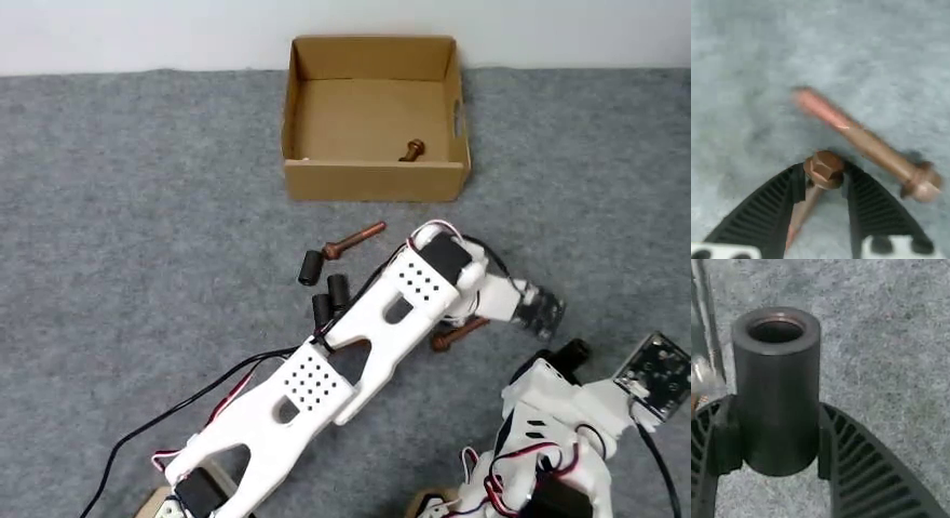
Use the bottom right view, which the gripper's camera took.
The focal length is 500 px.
How long is the black sleeve at column 776, row 381 from one end to the other in centimeters?
That's around 4.2 centimetres.
Width of the black sleeve at column 776, row 381 please. I need it in centimeters.
2.0 centimetres wide.
